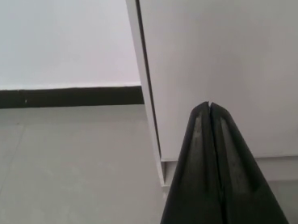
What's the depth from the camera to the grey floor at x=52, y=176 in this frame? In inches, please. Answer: It's 27.8 in away.
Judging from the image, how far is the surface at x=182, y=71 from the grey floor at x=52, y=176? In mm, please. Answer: It comes to 512 mm.
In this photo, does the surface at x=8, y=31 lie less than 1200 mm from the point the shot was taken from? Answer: Yep.
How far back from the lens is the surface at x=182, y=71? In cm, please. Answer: About 34.4 cm from the camera.
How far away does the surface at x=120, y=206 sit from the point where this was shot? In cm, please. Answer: Maybe 63.8 cm.
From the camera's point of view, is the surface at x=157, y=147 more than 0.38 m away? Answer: Yep.
